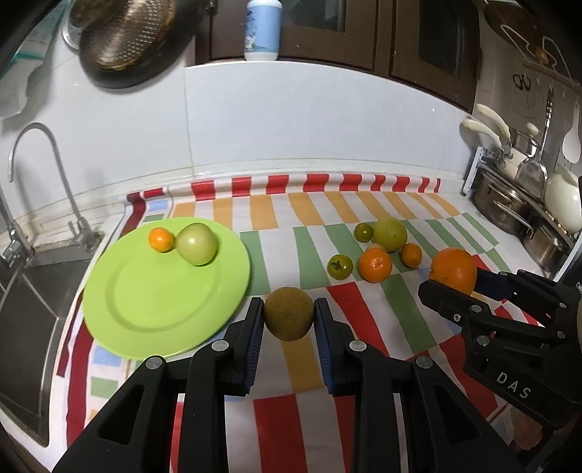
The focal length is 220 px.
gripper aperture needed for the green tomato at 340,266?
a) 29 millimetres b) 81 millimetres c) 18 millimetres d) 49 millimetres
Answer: a
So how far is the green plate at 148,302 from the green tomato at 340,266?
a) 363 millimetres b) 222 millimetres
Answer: b
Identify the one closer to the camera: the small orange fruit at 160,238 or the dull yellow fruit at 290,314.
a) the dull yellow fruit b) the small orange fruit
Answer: a
